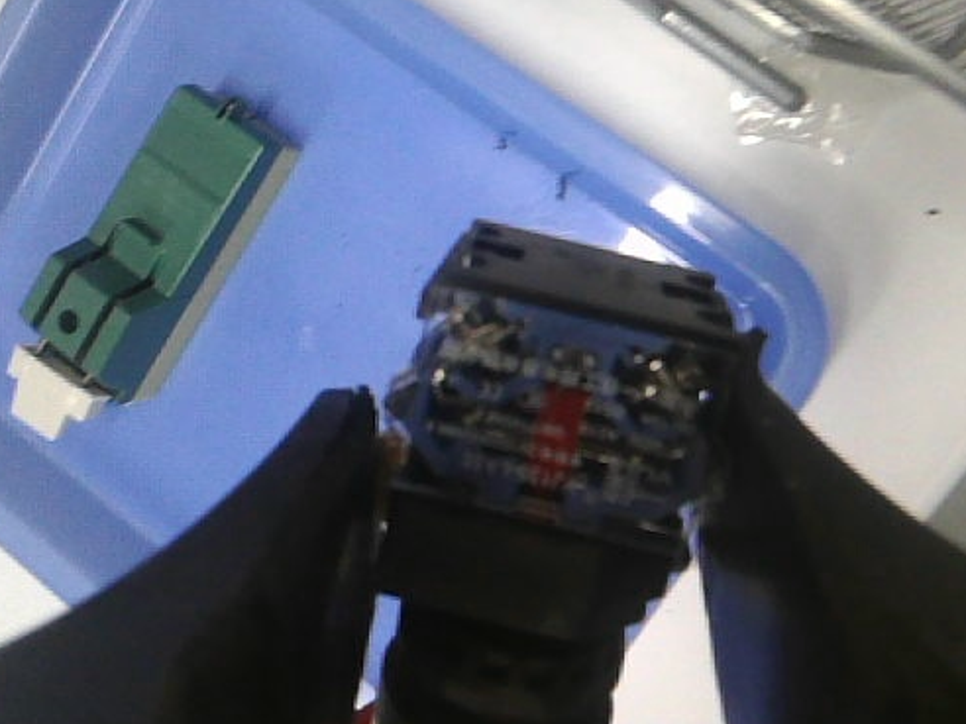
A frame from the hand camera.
### How long is the green block at column 118, row 299, as best you can tell? A rough figure will do.
About 11cm, I think.

### What's the distance from my viewpoint to the green block at column 118, row 299? A rough figure will do.
That's 35cm.

